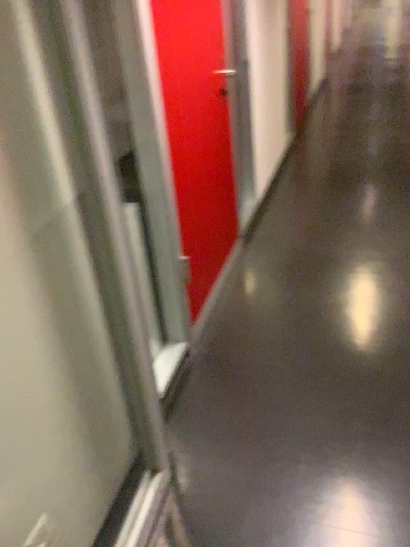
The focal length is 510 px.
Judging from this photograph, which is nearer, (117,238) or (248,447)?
(117,238)

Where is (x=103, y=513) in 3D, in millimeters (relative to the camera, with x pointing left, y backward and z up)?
(304, -1522, -715)

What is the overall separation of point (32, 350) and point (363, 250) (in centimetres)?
228

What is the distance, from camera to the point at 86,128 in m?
1.14

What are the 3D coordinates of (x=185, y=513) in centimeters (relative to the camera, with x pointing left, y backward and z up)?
(6, -163, -76)

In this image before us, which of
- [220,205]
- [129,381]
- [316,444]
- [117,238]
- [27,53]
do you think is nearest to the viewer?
[27,53]

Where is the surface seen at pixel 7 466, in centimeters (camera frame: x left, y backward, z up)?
(42, -108, -41)

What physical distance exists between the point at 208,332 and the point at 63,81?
150 cm

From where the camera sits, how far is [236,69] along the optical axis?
251 centimetres

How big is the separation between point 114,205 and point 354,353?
55.4 inches

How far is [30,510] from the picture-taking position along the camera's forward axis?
1.17m

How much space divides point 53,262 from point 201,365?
1.19 meters

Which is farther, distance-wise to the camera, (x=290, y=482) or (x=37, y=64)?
(x=290, y=482)

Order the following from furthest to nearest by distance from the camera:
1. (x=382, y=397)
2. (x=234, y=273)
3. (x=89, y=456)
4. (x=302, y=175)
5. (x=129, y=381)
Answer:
(x=302, y=175) → (x=234, y=273) → (x=382, y=397) → (x=129, y=381) → (x=89, y=456)

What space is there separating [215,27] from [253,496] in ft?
5.99

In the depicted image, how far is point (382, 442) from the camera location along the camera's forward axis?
5.89ft

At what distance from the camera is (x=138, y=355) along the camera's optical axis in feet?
4.80

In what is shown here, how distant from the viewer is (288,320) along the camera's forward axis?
8.05 feet

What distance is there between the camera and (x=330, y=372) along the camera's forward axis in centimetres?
212

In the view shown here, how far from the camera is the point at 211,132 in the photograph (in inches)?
86.6

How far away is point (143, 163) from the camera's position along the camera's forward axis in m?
1.84

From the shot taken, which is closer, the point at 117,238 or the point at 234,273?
the point at 117,238

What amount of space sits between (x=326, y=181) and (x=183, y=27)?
7.83 feet
